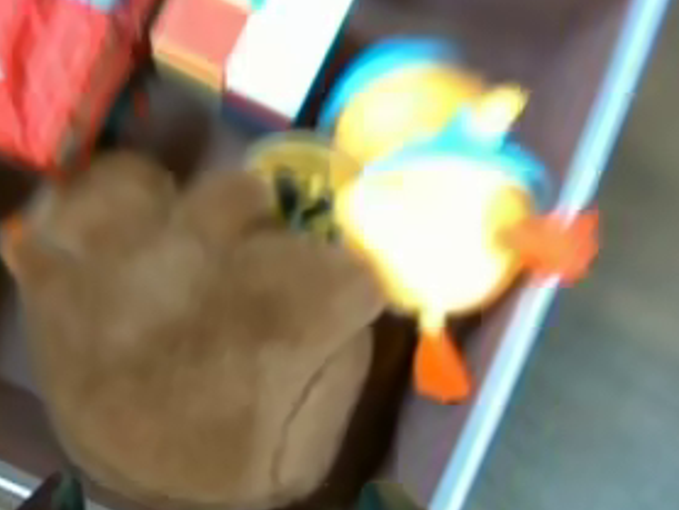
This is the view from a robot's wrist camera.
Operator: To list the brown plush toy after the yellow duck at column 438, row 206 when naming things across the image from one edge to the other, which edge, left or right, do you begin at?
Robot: right
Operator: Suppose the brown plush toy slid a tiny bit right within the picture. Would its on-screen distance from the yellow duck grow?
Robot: no
